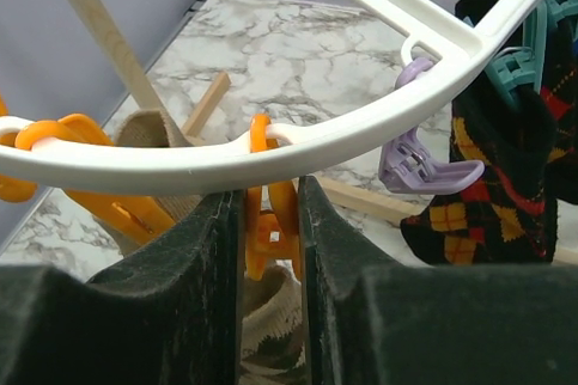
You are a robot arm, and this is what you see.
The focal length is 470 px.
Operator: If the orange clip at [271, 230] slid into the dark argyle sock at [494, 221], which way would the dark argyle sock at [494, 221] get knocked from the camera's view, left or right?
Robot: right
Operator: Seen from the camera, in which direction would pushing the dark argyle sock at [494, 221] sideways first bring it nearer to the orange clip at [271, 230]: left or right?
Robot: left
